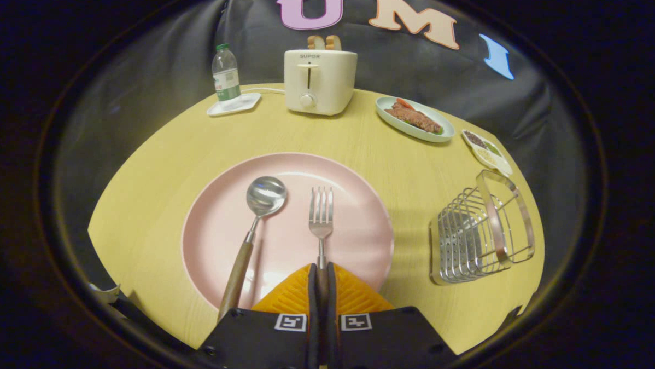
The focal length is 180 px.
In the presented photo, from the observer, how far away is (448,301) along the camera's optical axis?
126 millimetres

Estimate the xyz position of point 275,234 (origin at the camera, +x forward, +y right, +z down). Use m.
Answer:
(0.174, -0.054, 0.059)

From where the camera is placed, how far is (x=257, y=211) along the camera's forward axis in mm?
184

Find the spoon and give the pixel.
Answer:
(255,222)

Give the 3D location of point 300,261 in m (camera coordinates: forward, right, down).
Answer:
(0.157, -0.026, 0.085)

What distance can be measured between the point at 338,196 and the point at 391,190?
0.082 m

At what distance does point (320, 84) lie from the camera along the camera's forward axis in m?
0.290

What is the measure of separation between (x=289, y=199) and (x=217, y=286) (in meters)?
0.137

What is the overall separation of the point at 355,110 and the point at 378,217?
13.29 inches

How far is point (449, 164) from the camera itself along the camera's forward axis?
0.297m

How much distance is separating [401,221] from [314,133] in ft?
0.744

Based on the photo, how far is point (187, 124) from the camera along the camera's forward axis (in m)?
0.355

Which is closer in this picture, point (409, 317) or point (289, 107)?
point (409, 317)

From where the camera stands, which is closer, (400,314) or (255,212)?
(400,314)

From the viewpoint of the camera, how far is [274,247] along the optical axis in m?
0.164

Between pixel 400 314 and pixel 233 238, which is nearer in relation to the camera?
pixel 400 314

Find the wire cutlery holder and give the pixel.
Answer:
(483, 232)

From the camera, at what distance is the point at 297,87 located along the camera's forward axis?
306 mm

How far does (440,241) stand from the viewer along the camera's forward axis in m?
0.161

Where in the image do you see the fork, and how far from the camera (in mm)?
(321,213), 194 mm
